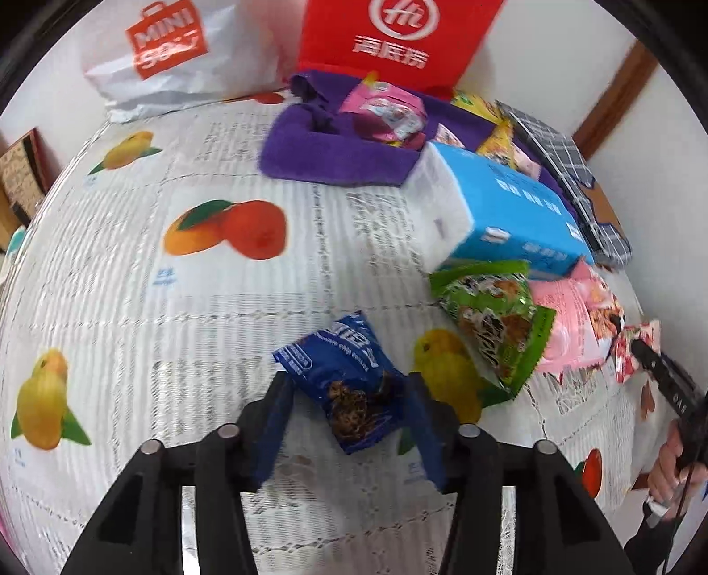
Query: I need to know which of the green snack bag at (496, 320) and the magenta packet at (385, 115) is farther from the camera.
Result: the magenta packet
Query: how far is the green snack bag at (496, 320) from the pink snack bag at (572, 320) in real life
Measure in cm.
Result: around 6.6 centimetres
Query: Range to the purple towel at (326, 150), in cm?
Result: around 17.9 centimetres
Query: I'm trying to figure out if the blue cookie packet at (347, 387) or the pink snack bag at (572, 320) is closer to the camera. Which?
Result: the blue cookie packet
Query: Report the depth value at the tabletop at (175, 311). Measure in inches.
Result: around 4.9 inches
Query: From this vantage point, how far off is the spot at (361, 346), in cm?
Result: around 11.8 centimetres
